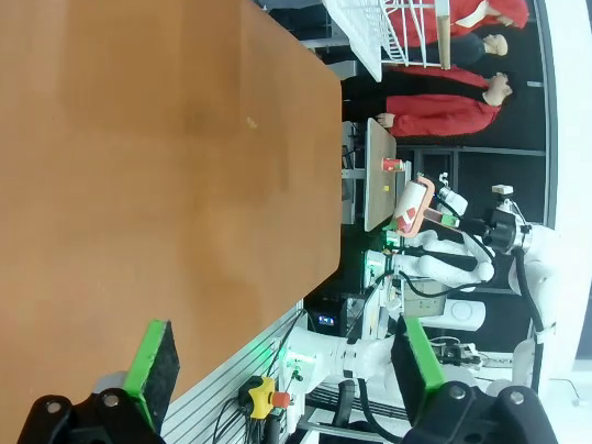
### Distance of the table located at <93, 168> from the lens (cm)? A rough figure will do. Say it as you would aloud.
Thirty-four centimetres.

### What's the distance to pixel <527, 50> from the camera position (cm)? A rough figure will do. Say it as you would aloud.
Three hundred twenty-one centimetres.

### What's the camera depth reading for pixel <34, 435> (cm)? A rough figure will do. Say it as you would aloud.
Nine centimetres.

